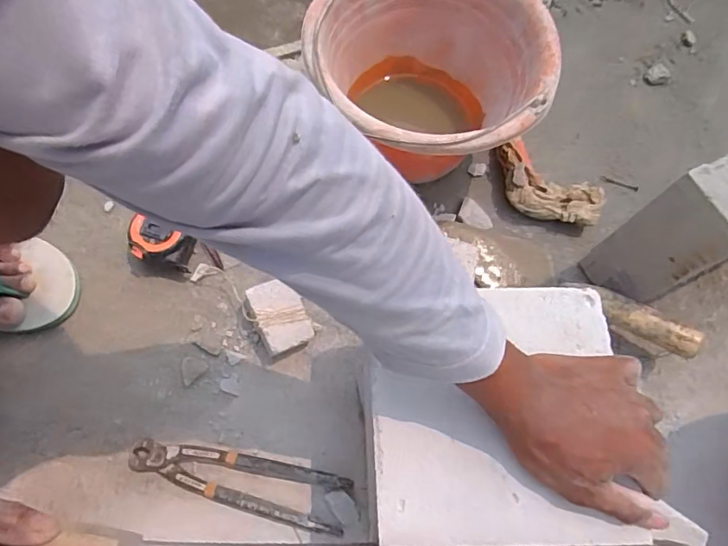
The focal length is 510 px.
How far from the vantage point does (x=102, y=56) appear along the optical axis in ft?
0.52

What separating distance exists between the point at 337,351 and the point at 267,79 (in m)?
0.40

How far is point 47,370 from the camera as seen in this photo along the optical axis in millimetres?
534

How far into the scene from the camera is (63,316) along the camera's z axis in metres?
0.55

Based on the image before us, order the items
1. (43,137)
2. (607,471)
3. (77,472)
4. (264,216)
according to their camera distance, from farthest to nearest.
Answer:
1. (77,472)
2. (607,471)
3. (264,216)
4. (43,137)

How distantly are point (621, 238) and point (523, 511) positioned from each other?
0.933 feet

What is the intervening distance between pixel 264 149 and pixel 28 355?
475 mm

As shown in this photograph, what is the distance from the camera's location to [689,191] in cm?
44.2

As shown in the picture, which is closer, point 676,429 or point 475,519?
point 475,519

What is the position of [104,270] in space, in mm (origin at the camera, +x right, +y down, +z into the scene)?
(-301, -3, 579)

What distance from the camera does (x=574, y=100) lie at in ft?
2.36

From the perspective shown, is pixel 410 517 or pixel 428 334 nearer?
pixel 428 334

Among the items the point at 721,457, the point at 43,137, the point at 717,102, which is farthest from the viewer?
the point at 717,102

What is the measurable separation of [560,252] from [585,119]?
20.6 centimetres

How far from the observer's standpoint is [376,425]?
0.40 metres

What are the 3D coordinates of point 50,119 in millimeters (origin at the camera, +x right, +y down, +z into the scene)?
(-101, -49, 160)

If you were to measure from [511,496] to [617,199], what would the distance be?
0.43 m

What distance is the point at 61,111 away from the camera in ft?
0.52

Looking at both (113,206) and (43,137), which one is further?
(113,206)

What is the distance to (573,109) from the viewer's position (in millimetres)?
717

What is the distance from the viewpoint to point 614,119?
2.323 ft

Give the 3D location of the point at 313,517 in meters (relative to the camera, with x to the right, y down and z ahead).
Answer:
(-0.049, 0.237, 0.498)

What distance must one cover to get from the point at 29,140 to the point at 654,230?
487mm
